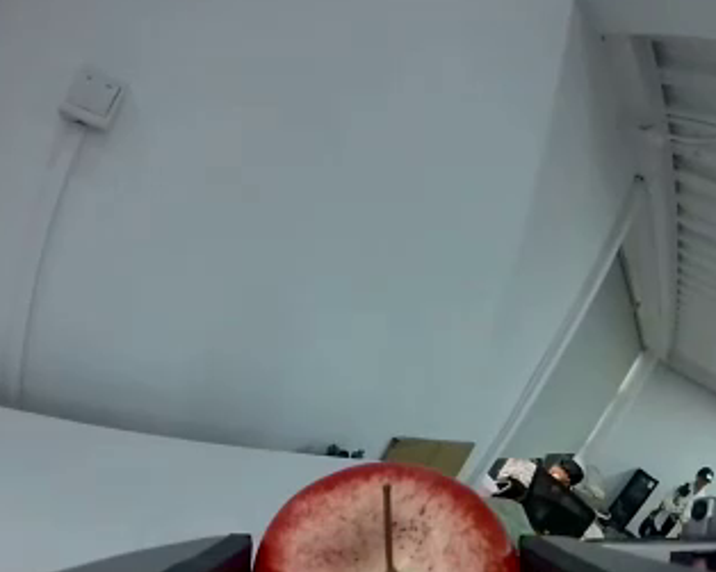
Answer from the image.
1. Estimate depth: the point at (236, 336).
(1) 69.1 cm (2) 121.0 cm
1
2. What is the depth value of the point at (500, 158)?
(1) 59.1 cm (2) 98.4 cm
2
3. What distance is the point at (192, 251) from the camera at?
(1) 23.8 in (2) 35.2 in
1
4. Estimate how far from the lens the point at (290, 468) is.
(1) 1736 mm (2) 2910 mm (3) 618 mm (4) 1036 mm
3
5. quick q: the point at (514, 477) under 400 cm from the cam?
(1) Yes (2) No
1
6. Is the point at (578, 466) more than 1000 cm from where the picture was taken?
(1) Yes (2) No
2
